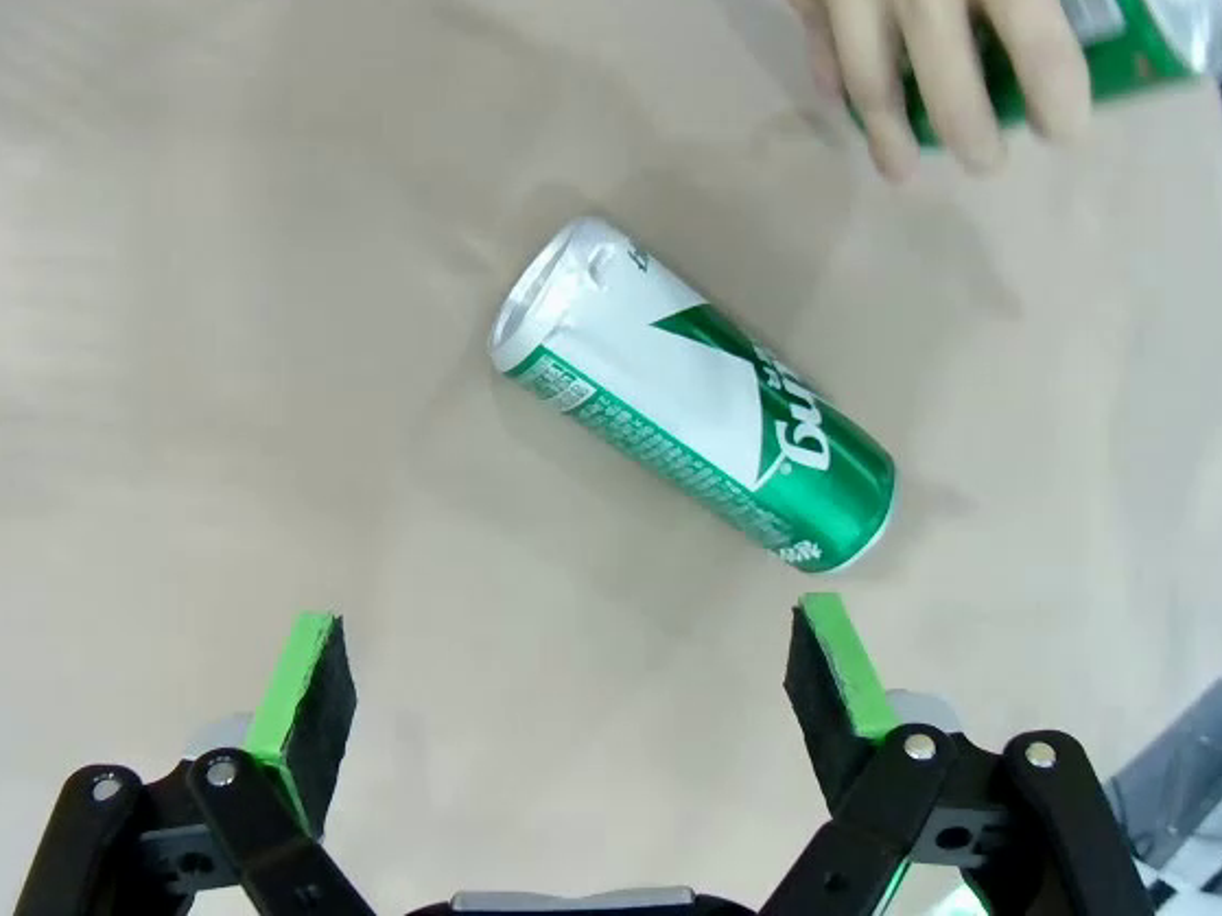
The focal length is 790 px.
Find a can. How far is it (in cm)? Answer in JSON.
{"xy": [602, 331], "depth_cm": 20.6}
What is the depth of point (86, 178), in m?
0.199
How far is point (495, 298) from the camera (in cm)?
24.3
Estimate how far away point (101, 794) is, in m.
0.082
